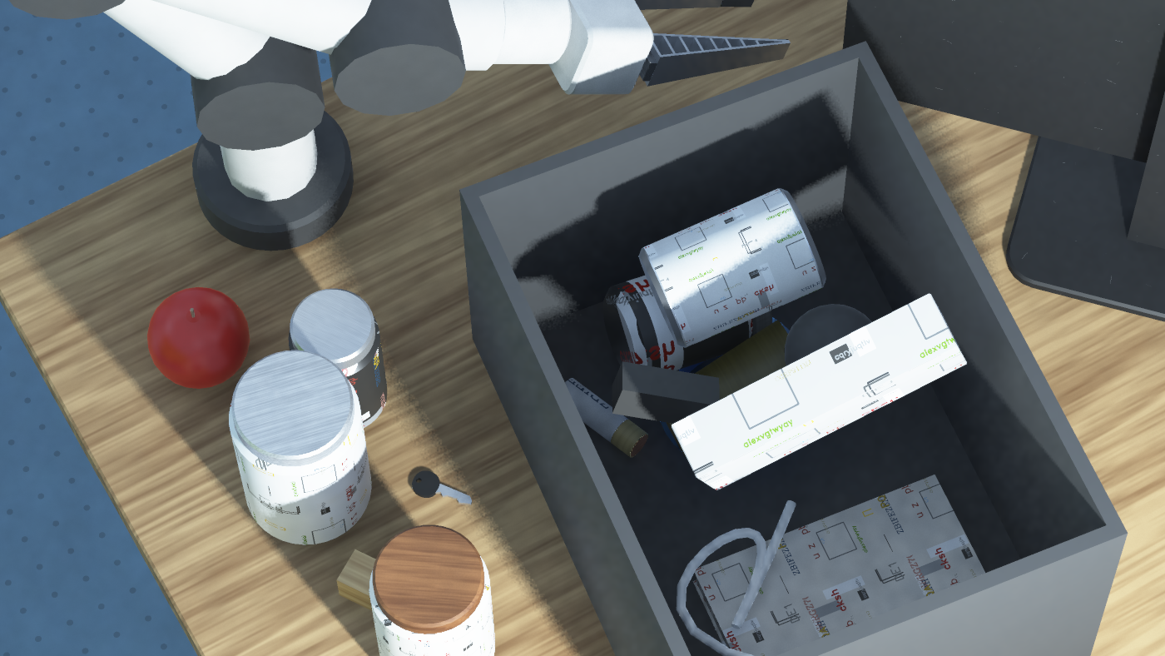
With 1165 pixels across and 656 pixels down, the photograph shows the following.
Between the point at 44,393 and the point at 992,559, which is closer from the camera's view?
the point at 992,559

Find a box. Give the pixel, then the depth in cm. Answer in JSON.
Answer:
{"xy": [819, 394], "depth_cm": 228.9}

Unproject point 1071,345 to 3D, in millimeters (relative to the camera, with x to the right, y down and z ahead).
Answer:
(354, 12, 2573)

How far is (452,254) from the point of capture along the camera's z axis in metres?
2.613

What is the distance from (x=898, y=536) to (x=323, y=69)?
1240mm

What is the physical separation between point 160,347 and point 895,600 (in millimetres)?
549

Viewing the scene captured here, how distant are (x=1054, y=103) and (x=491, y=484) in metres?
0.483

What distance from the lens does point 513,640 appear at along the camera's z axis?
2473 mm

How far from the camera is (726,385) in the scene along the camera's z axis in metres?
2.442

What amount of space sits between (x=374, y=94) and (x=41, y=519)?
1.055 metres

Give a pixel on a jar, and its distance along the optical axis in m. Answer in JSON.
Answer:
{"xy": [432, 595], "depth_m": 2.349}

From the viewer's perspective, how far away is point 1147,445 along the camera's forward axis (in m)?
2.535

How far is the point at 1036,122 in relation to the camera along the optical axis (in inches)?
100.36

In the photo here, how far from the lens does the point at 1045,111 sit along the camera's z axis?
2.532m

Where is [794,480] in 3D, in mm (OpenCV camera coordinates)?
(150, 108, 2523)

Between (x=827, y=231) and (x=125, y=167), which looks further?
(x=125, y=167)

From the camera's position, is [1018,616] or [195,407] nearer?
[1018,616]

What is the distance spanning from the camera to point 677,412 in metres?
2.370

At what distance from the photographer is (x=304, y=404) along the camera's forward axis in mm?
2402
